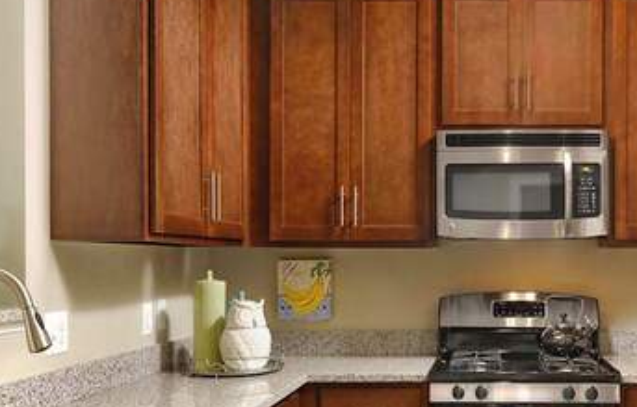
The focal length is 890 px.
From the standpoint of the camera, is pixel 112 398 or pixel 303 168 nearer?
pixel 112 398

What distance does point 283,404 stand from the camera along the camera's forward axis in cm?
282

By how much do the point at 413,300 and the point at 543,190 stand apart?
0.79 m

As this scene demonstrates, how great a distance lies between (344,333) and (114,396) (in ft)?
4.50

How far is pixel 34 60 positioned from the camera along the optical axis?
2.39m

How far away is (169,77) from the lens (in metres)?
2.54

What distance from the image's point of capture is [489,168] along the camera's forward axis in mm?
3352

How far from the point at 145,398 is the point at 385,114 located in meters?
1.49

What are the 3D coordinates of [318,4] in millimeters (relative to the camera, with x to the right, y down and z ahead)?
(3, -774, 3505)

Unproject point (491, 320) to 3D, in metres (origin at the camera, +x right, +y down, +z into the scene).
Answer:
(0.72, 0.49, 3.62)

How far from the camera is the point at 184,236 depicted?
8.83ft

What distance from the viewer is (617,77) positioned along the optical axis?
337cm

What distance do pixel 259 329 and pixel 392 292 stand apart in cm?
86

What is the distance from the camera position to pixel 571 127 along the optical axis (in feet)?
11.1

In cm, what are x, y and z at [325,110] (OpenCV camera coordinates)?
(3, -36, 349)

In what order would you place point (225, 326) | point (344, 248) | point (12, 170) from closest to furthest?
point (12, 170) → point (225, 326) → point (344, 248)

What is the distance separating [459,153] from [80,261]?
57.7 inches

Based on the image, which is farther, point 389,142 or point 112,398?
point 389,142

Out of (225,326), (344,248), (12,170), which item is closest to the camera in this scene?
(12,170)

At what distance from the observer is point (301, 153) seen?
11.5 ft

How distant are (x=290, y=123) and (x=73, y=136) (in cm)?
121

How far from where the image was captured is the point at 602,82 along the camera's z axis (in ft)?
11.1

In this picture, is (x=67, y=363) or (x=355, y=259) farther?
(x=355, y=259)
